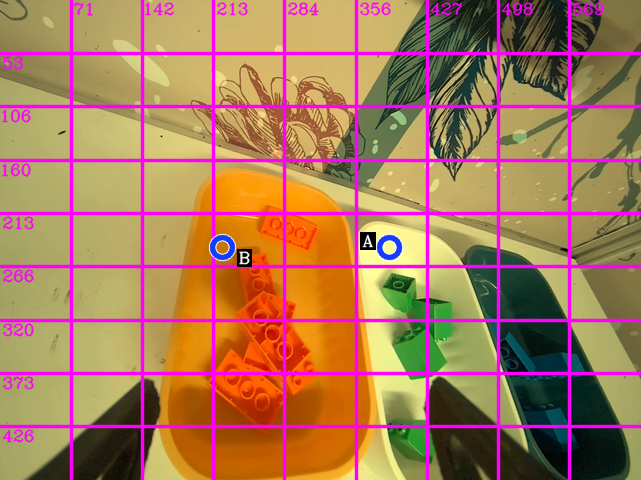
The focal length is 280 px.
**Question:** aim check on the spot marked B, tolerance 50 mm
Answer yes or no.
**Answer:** no

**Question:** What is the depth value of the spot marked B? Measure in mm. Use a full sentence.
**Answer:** The spot marked B sits 305 mm from the camera.

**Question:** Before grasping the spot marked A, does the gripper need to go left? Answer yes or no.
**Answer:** no

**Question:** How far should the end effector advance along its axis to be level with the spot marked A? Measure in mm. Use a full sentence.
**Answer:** Looking down the gripper's axis, the fingertips are behind the spot marked A by 252 mm.

